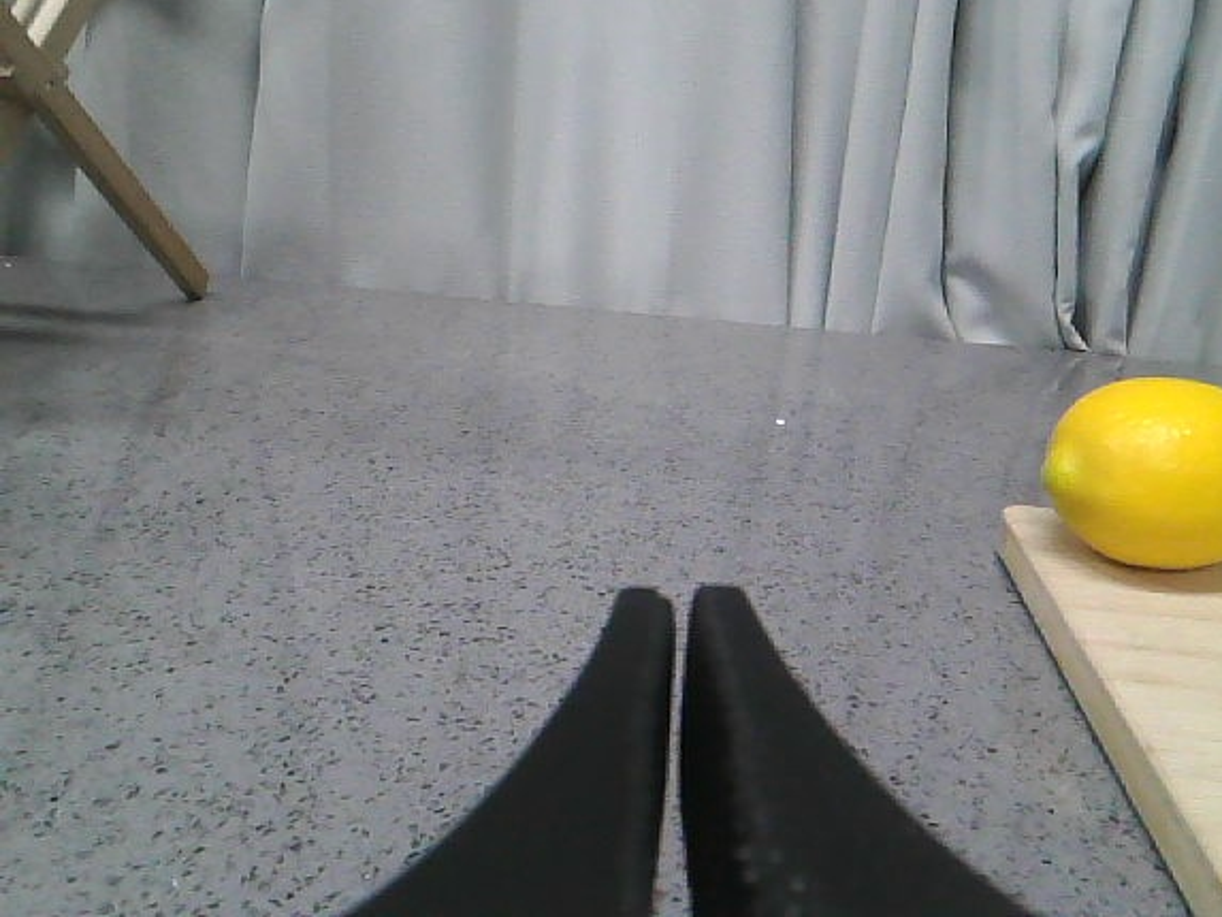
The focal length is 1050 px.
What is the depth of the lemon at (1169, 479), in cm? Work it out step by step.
Actual size ≈ 6.4 cm
Edge pixels: (1169, 378), (1169, 568)
Size in pixels = 568 − 378 = 190 px
Distance = focal length × actual size ÷ size in pixels = 1050 × 6.4 ÷ 190 = 35.4 cm
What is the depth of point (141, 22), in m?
0.67
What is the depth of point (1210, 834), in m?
0.24
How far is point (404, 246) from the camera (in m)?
0.71
